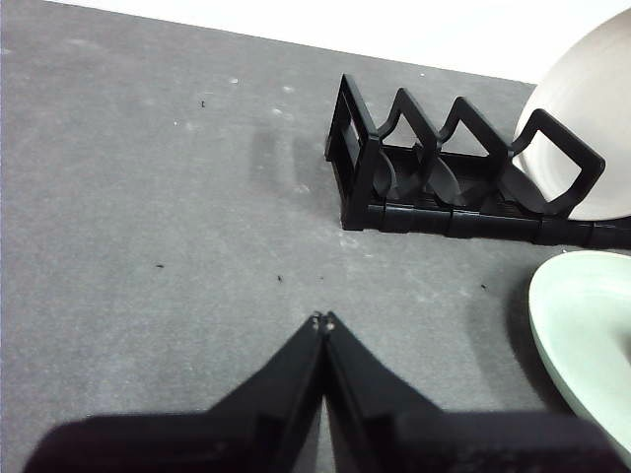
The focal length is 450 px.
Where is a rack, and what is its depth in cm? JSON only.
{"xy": [421, 187], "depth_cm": 35.0}
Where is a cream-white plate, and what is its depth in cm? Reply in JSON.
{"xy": [579, 296], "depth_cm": 31.7}
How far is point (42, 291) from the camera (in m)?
0.242
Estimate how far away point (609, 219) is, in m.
0.345
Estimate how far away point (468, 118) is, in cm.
38.5
